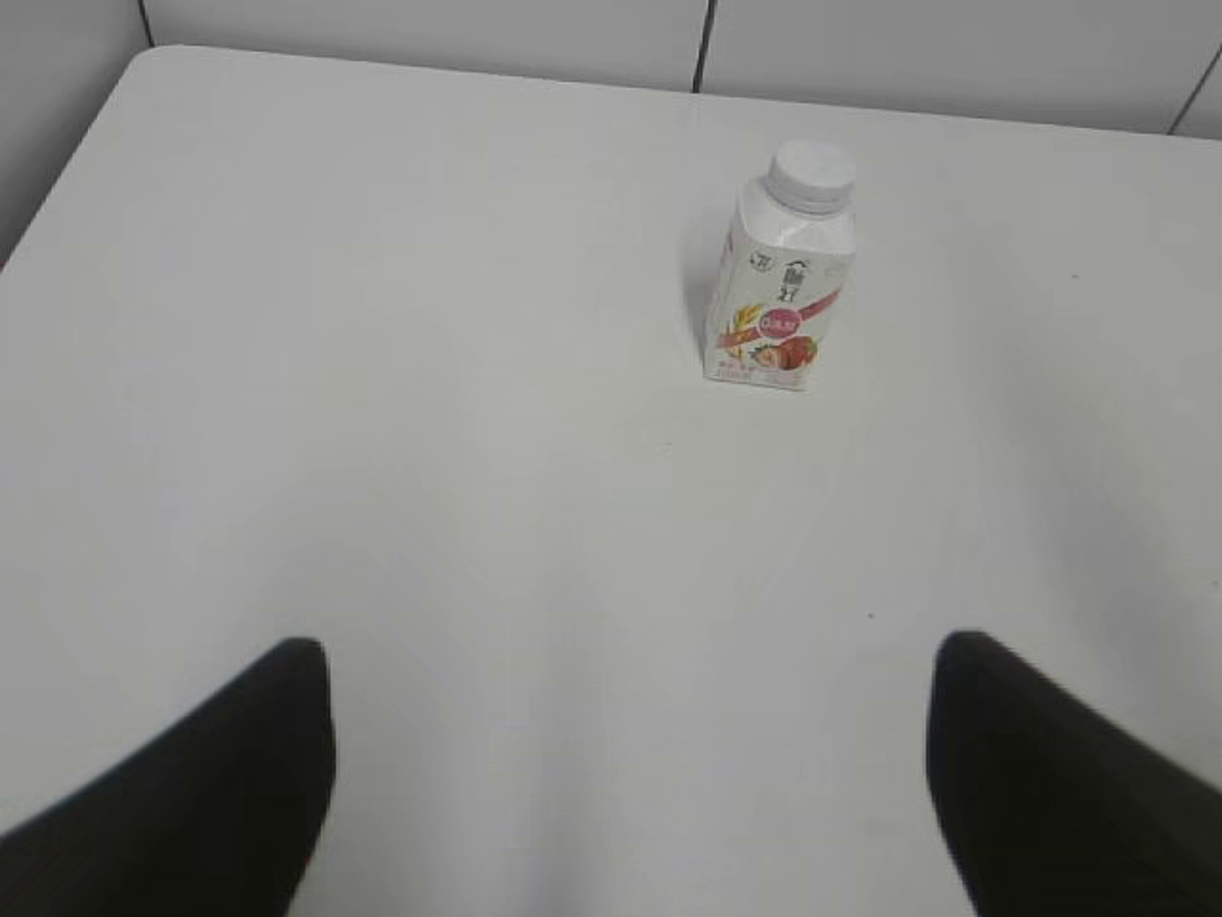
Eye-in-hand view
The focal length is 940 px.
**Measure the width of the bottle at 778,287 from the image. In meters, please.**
about 0.059m

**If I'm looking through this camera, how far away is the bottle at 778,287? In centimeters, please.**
about 44.4cm

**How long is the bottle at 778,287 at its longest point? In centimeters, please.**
about 12.3cm

